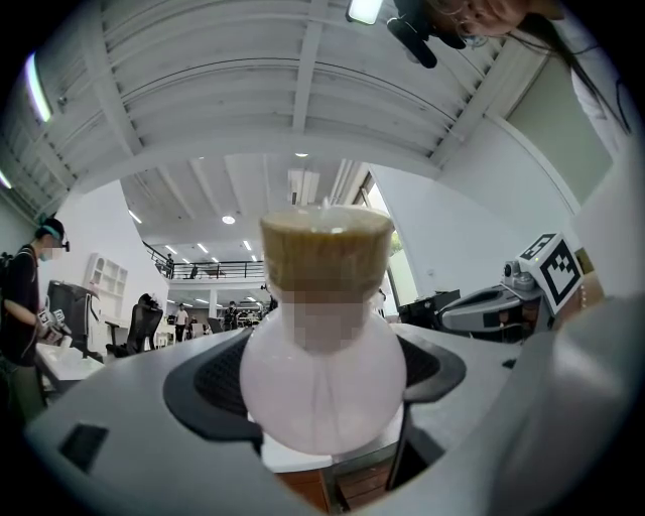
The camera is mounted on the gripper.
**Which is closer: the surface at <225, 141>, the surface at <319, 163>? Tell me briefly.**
The surface at <225, 141> is nearer.

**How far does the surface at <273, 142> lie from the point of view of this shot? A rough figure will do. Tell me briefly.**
Roughly 4 ft.

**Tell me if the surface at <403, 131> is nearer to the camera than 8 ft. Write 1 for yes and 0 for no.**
1

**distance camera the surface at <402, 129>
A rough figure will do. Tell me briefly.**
Estimated at 5 ft.

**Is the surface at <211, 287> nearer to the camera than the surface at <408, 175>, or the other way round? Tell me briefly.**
Going with the surface at <408, 175>.

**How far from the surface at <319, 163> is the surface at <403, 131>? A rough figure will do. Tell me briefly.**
Roughly 12 ft.

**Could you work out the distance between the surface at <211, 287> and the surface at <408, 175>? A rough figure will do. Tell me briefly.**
Approximately 24 ft.

